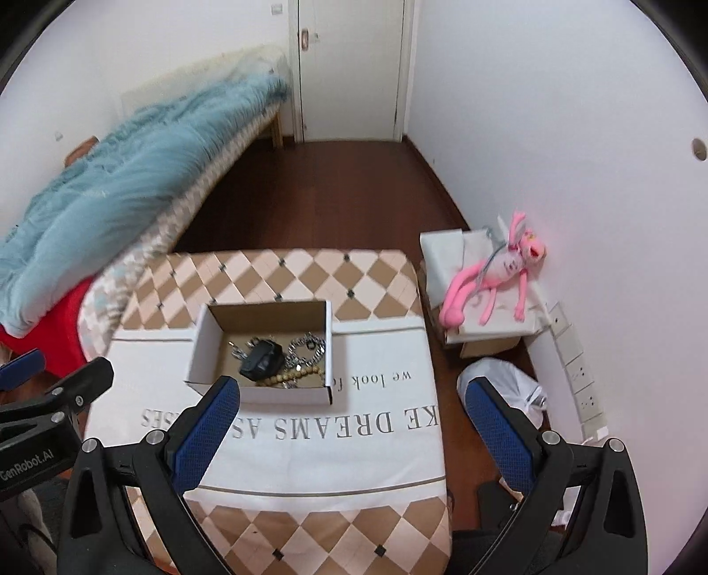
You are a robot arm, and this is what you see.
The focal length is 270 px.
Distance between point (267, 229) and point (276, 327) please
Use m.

Around 1.027 metres, point to point.

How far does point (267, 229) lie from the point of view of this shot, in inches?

Its depth is about 50.7 inches.

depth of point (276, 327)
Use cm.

Its depth is about 39.4 centimetres.

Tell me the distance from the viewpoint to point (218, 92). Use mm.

The depth is 1260 millimetres.

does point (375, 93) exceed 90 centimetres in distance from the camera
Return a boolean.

True

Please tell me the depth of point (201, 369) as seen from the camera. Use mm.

Depth: 316 millimetres.

